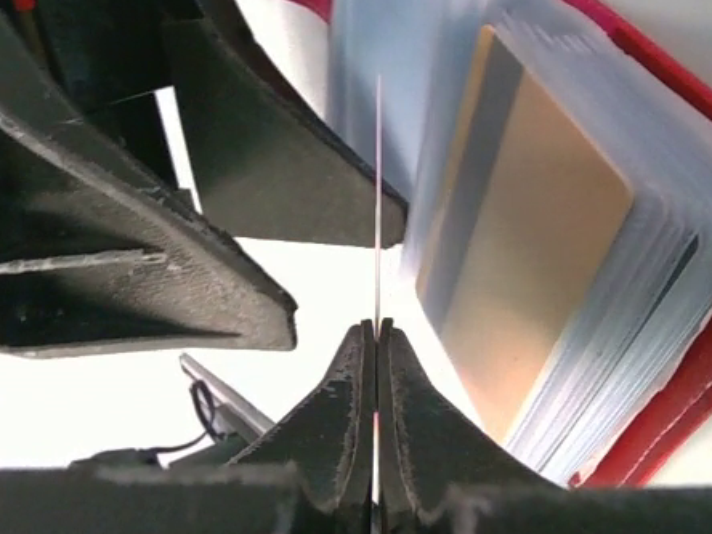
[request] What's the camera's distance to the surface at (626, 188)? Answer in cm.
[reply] Somewhere near 10.7 centimetres.
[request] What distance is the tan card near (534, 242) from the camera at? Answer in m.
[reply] The tan card near (534, 242) sits about 0.136 metres away.
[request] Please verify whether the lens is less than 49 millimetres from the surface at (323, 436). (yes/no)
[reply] no
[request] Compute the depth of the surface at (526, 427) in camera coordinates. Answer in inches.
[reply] 6.1 inches or so.
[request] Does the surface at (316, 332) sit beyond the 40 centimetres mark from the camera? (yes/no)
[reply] no
